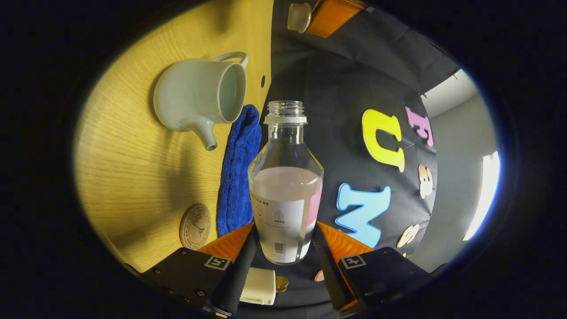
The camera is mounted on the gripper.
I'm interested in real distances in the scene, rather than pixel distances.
distance from point <360, 199> to point <338, 240>: 55.7 cm
camera depth of point <269, 219>: 9.1 cm
real distance point <290, 229> to point <179, 104>: 14.1 cm
nearer of point <338, 240> and point <360, 199>: point <338, 240>
distant one of point <290, 229>, point <213, 195>: point <213, 195>
